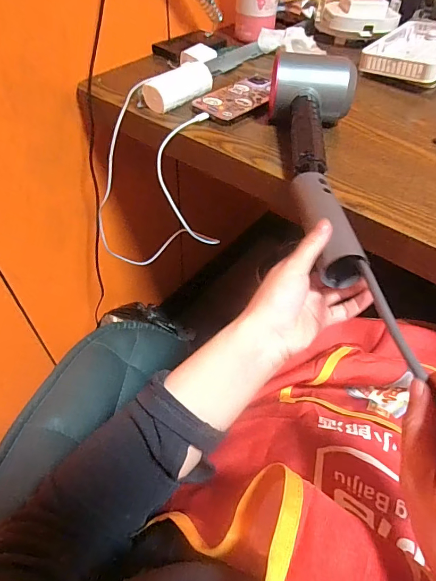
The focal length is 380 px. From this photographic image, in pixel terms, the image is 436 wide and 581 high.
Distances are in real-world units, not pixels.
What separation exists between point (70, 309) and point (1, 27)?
18.94 inches

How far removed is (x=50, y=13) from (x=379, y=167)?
1.463 ft

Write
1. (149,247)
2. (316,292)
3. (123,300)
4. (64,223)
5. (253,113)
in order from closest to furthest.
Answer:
(316,292)
(253,113)
(64,223)
(149,247)
(123,300)

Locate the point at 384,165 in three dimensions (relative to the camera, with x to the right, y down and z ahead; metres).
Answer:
(0.194, -0.145, 0.440)

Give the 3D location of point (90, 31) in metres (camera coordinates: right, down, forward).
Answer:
(-0.175, -0.356, 0.519)

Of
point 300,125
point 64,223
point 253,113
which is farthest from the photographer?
point 64,223

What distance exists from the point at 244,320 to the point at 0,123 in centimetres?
42.4

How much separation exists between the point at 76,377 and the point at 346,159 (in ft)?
1.333

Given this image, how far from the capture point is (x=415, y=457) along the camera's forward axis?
0.616ft

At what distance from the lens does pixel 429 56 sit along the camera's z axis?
0.601 meters

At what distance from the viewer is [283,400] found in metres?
0.372

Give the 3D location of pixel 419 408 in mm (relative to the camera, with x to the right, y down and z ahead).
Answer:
(105, 61, 197)

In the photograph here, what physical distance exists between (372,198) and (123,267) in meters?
0.614

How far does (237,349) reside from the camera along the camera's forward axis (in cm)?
28.2

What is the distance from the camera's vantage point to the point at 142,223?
0.781 m

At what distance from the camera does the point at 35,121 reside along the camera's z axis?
520 millimetres

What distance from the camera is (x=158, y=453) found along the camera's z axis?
26.0 centimetres

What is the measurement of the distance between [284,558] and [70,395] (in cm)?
32.4

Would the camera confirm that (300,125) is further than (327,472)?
Yes

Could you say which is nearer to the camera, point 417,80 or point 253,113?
point 253,113

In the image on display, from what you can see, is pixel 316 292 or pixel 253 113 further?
pixel 253 113

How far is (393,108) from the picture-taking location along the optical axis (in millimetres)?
538

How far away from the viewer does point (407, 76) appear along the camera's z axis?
55.3 cm
